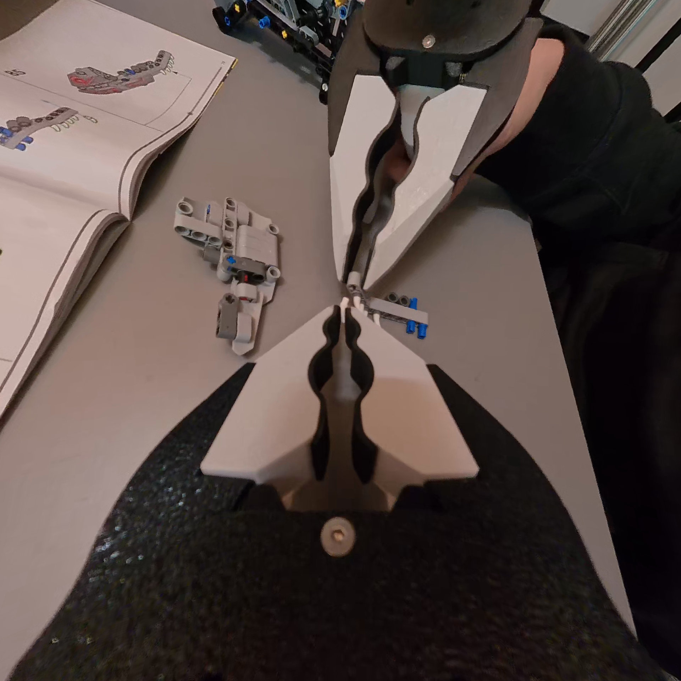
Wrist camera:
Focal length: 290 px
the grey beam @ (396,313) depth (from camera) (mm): 182
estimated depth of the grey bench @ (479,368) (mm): 189
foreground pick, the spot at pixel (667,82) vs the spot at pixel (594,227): spot at pixel (594,227)
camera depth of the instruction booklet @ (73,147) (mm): 155
